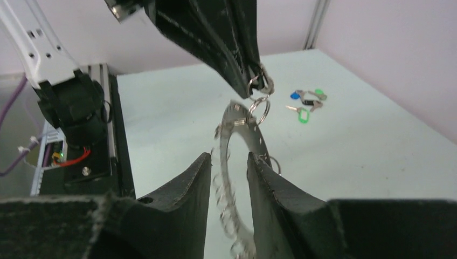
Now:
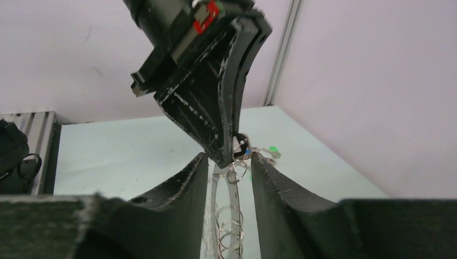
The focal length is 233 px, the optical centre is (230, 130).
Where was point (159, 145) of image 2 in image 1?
[208, 92]
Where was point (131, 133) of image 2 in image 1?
[179, 80]
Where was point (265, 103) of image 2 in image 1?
[305, 47]
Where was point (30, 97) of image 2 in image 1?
[85, 51]
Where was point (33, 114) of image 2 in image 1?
[89, 67]
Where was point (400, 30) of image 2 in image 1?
out of view
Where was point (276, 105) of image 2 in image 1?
[317, 48]
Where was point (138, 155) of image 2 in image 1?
[190, 100]
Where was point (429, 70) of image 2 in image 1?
out of view
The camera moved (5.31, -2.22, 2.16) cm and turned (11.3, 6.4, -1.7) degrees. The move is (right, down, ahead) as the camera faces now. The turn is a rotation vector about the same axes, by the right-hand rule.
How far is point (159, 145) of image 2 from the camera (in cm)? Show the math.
Same point in image 1: (208, 92)
Lens distortion: small
Without the rotation = (208, 92) rotated by (-11.3, -6.4, 1.7) degrees = (182, 137)
Disparity in x = 182 - 159 = 23 px
Pixels from centre = 182 - 230 = -48 px
Depth = (focal length * move right - pixels from centre * move ahead) / disparity = (233 * 5.31 - (-48) * 2.16) / 23 = (1237.23 - (-103.68)) / 23 = 1340.91 / 23 = 58.3 cm
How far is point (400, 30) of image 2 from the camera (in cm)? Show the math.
Same point in image 1: out of view, so can't triangulate
Estimated depth: about 52.2 cm
